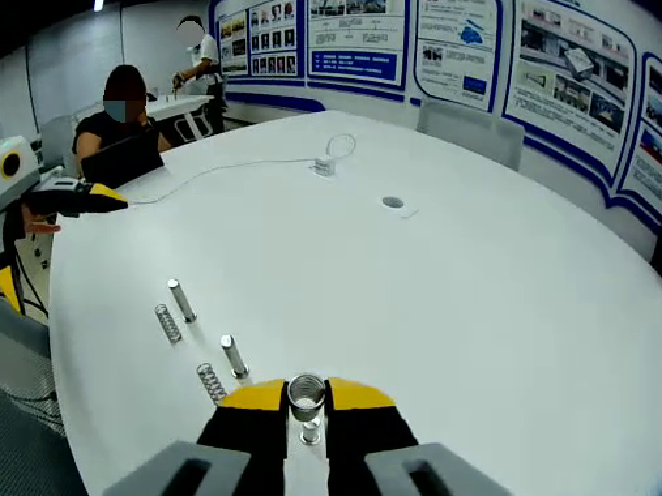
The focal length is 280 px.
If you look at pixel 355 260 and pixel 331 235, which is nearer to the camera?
pixel 355 260

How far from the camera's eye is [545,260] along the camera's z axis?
15.36 inches

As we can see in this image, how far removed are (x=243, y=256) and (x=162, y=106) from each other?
2.271 meters

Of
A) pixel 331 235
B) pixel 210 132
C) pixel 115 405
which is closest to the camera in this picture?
pixel 115 405

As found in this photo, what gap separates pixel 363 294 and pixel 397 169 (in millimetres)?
413

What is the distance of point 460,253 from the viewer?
1.274 feet

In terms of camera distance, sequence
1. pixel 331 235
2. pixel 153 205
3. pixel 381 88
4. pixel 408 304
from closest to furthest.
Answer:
pixel 408 304 → pixel 331 235 → pixel 153 205 → pixel 381 88

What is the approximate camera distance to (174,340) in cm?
24.1

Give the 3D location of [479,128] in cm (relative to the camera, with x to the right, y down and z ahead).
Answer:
(57.0, -44.8, 86.3)

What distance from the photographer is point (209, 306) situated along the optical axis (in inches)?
11.38

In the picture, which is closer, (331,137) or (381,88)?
(331,137)

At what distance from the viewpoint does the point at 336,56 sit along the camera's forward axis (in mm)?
2217

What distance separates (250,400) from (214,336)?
0.208 m

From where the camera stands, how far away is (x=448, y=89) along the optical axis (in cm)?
170.9

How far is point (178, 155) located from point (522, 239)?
2.915 ft

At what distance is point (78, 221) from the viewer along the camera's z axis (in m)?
0.421

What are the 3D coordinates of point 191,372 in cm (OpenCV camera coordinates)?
(-13.3, 12.1, 22.2)

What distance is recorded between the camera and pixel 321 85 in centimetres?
253.8

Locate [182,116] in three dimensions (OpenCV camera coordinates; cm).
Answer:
(-127.2, -115.9, 194.9)

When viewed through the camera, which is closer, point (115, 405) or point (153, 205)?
point (115, 405)

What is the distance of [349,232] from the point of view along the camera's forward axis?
41.4 centimetres

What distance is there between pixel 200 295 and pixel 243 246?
0.103 meters

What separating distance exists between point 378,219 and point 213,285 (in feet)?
0.895
